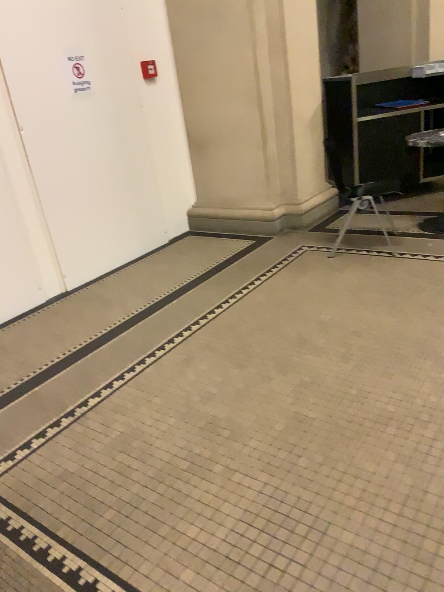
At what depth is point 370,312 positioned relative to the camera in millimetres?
2809

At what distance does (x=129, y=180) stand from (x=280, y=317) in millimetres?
2065

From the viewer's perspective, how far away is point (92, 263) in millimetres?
4035

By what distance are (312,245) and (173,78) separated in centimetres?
202

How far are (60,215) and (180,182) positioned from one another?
56.7 inches

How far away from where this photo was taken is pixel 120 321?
3176 millimetres

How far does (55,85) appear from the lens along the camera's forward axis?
3.54m

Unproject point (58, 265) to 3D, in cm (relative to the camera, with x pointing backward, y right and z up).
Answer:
(-376, -125, 18)

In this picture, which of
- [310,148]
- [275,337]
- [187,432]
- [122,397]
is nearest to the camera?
[187,432]

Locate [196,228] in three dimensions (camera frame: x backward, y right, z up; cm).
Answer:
(-485, -24, 60)

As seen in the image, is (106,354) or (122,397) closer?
(122,397)

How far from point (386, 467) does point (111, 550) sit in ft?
3.20

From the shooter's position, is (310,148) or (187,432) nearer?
(187,432)

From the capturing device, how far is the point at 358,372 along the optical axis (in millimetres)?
2295

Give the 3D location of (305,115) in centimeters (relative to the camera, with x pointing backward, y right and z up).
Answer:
(-440, 76, 156)

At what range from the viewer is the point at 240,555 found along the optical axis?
150 cm

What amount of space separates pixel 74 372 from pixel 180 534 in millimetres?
1305

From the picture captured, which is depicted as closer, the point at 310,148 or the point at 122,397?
the point at 122,397

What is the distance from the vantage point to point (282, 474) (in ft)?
5.83

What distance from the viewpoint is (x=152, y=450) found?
199 cm

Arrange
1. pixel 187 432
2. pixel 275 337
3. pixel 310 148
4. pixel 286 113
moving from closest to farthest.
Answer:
1. pixel 187 432
2. pixel 275 337
3. pixel 286 113
4. pixel 310 148

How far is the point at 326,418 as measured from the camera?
2023 mm

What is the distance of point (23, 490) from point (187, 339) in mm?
1192
